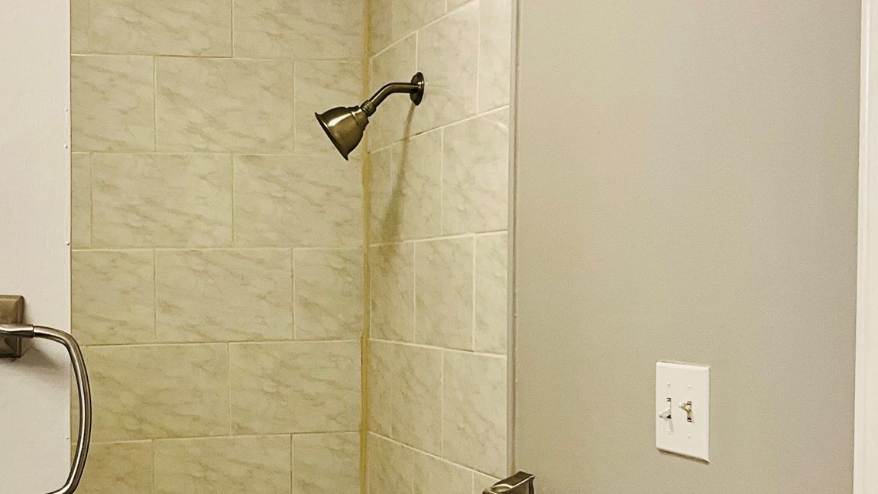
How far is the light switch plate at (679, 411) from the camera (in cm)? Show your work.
Opposite edges: (682, 363), (682, 455)
Actual size ≈ 11.3 cm
Size in pixels = 455 - 363 = 92 px
Focal length ≈ 1310 px
Distance = focal length · actual size / size in pixels = 1310 · 11.3 / 92 = 160.9 cm
